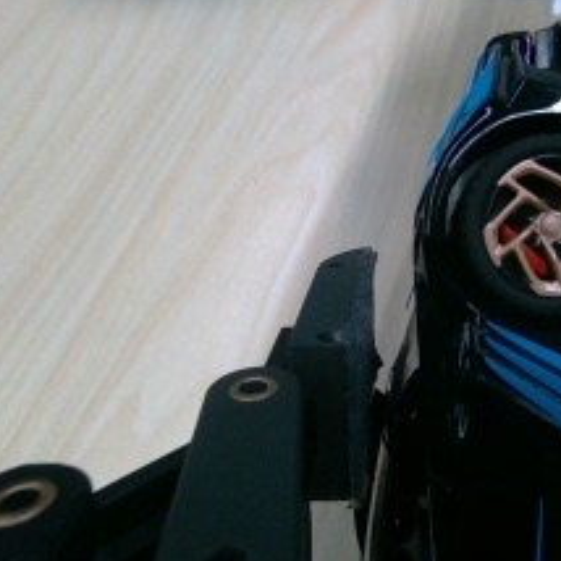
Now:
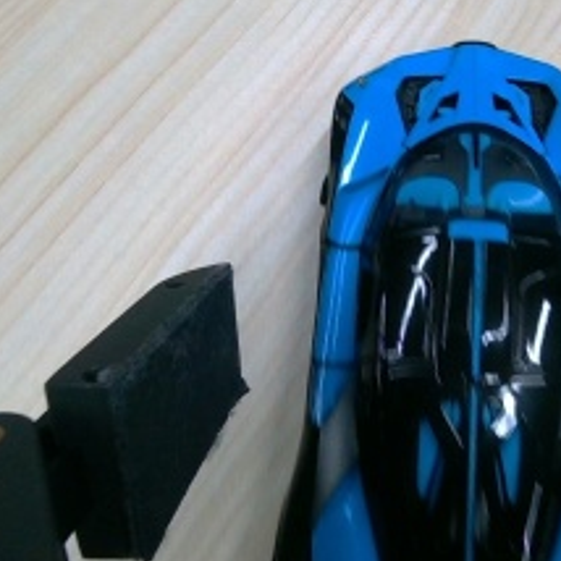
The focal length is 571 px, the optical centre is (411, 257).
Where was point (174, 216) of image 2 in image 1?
out of view
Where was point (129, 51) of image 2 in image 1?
out of view
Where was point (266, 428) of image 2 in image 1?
hidden
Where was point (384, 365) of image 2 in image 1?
moved
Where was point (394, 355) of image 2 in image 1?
moved
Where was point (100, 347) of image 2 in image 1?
on the gripper
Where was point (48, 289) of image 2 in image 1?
out of view
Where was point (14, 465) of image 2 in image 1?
on the gripper
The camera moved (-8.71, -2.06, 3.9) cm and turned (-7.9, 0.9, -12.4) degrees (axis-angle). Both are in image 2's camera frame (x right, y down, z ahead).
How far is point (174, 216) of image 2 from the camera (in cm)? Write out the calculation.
In image 1: out of view, so can't triangulate
Depth ≈ 15.0 cm
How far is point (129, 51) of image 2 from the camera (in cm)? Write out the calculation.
In image 1: out of view, so can't triangulate
Depth ≈ 16.9 cm
